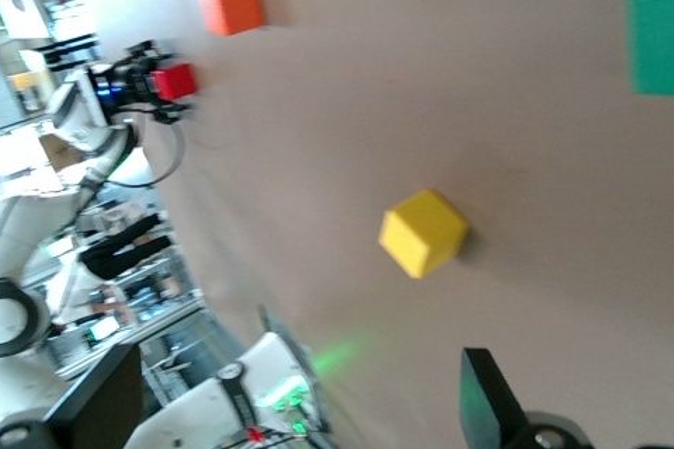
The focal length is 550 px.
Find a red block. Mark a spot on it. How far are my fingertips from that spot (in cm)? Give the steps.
Where the fingertips would meet: at (307, 359), depth ≈ 16.4 cm
Red block: at (232, 4), depth ≈ 59.0 cm
Forward = object depth - fingertip depth = 59.0 - 16.4 = 42.6 cm
Right of the fingertips ≈ -11.0 cm
Down from the fingertips ≈ -23.1 cm
Total distance = √(forward² + right² + down²) = √(42.6² + (-11.0)² + (-23.1)²) = 49.7 cm
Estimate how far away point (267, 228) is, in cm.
89.7
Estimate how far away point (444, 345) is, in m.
0.58
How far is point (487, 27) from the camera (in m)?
0.36
